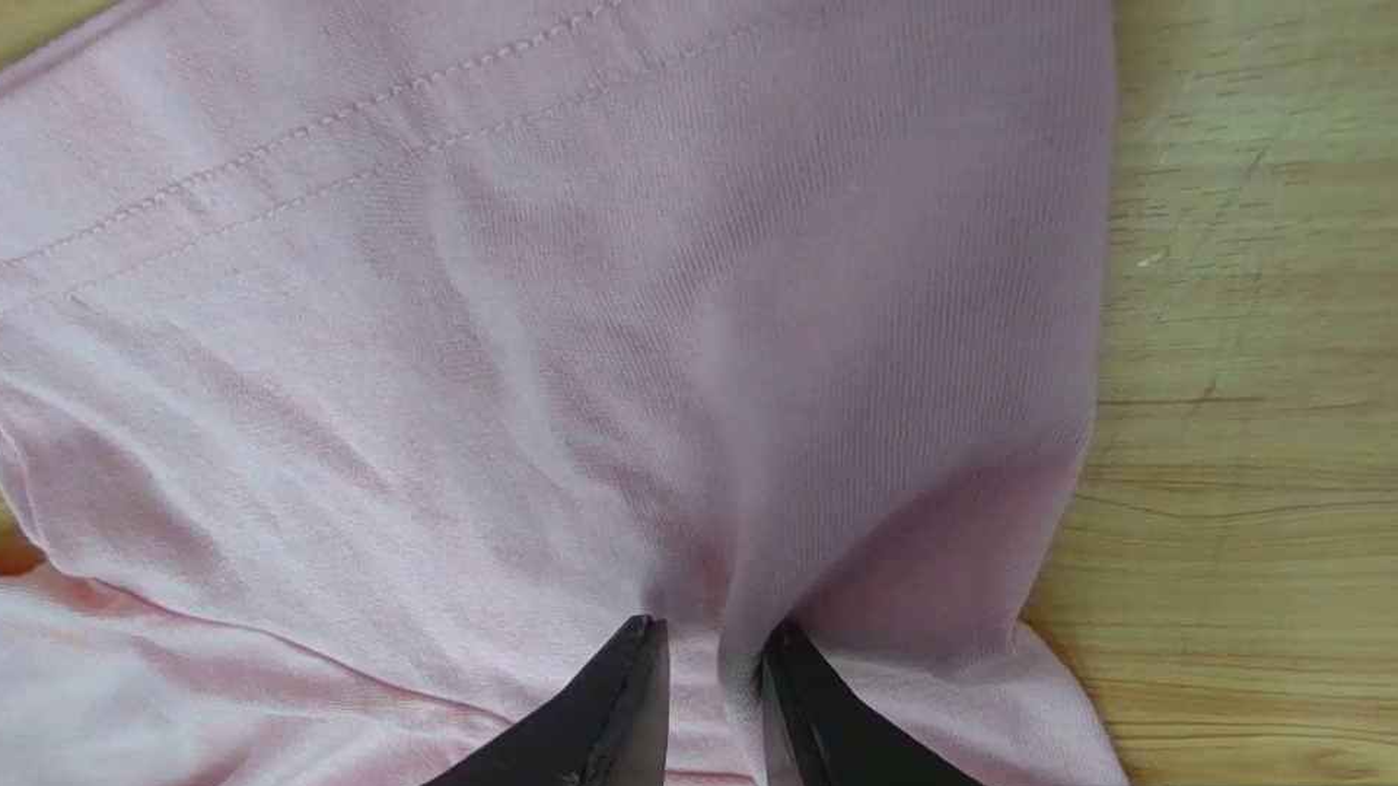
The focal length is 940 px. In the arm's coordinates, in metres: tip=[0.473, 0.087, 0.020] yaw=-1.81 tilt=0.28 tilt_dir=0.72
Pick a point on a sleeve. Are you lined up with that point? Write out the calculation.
Sleeve: at (516, 330)
Where the gripper would land: (710, 630)
Error right in the picture: about -0.025 m
Error up in the picture: about 0.049 m
Picture right, in the arm's axes = (cos(yaw), sin(yaw)) = (cos(-1.81), sin(-1.81)) = (-0.237, -0.972)
Picture up, in the arm's axes = (-sin(yaw), cos(yaw)) = (0.972, -0.237)
Move = error right * picture right + error up * picture up = -0.025 * (-0.237, -0.972) + 0.049 * (0.972, -0.237) = (0.054, 0.013) m
Goal = tip + move = (0.473, 0.087) + (0.054, 0.013) = (0.527, 0.100) m
Distance to move = sqrt(0.054^2 + 0.013^2) = 0.056 m
Lined up (within 0.02 m)? 0.056 >= 0.02, so no
